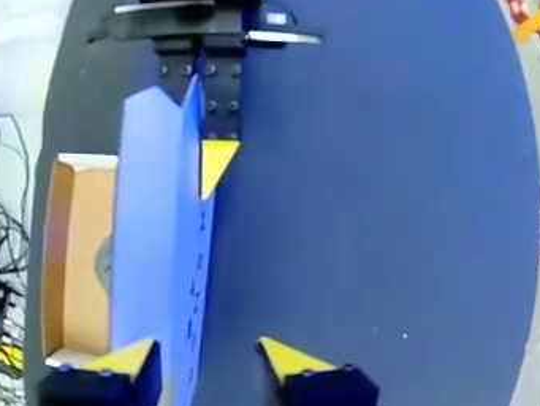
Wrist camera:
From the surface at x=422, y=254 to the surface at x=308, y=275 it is 140 mm.
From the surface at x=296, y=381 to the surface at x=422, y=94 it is 388 mm.
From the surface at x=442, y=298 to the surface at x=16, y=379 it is 1375 mm.
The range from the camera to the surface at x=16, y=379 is 852 mm.
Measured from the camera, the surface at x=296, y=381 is 83 mm away.
